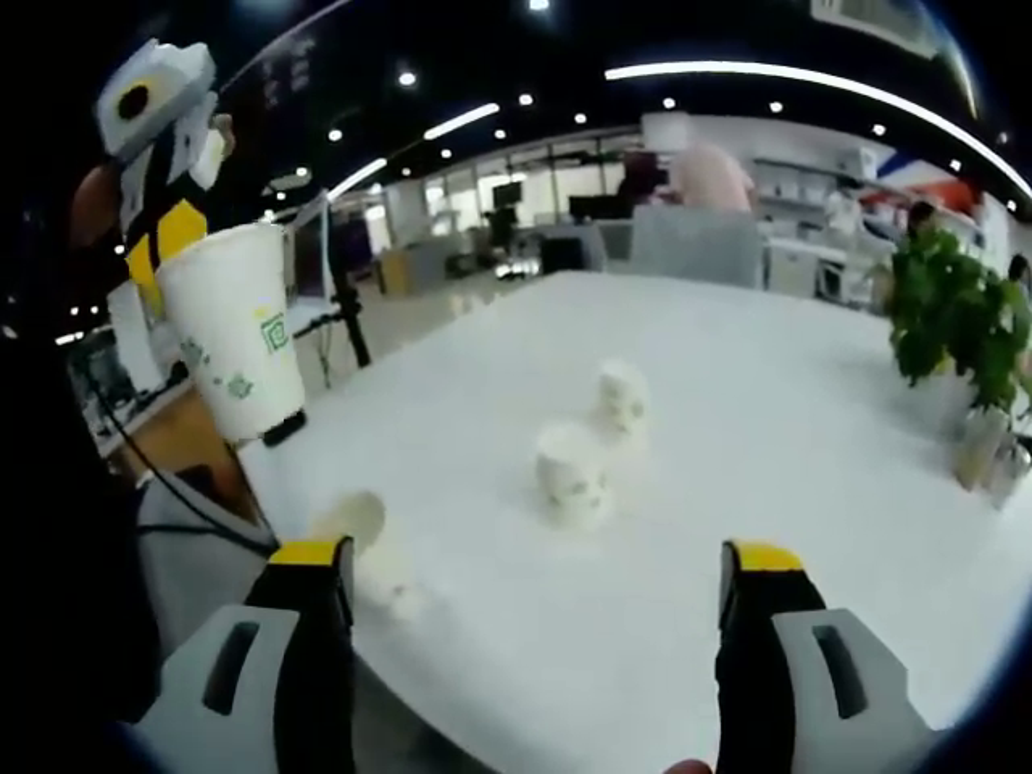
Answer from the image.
the white paper cup @ (571, 463) est. width ... 0.054 m
range to the white paper cup @ (571, 463) ... 0.254 m
